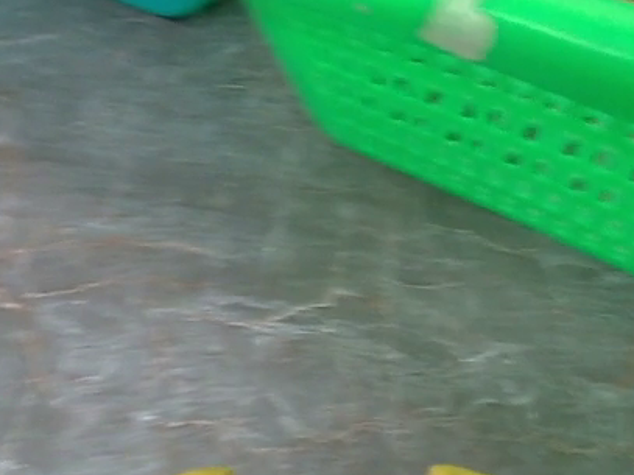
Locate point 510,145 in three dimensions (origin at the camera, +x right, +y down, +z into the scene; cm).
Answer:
(4.1, -1.9, 12.9)

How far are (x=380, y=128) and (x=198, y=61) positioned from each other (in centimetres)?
9.9

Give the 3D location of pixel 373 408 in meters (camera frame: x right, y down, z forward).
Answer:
(0.014, 0.043, 0.152)

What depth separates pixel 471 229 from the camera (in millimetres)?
175

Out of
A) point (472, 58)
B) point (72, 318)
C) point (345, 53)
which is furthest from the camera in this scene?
point (72, 318)

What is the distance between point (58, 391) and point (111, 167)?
77 millimetres

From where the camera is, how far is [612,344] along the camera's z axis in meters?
0.15

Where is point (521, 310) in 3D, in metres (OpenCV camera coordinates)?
(0.054, 0.020, 0.160)

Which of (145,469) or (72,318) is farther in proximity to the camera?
(72,318)

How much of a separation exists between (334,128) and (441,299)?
0.06 meters

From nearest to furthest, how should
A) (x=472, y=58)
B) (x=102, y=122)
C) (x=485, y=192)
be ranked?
(x=472, y=58), (x=485, y=192), (x=102, y=122)

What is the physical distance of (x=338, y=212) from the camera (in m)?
0.18

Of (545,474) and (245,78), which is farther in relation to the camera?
(245,78)

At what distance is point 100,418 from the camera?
161mm

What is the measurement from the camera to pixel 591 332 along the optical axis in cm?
15.4

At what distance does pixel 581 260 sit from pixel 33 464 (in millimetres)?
156

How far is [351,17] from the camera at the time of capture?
0.305 ft

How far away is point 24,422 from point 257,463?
0.07m

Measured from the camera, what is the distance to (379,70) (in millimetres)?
134

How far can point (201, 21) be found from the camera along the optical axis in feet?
0.79

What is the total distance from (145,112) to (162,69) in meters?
0.02

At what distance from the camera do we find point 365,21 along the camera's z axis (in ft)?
0.30

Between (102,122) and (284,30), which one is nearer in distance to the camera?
(284,30)
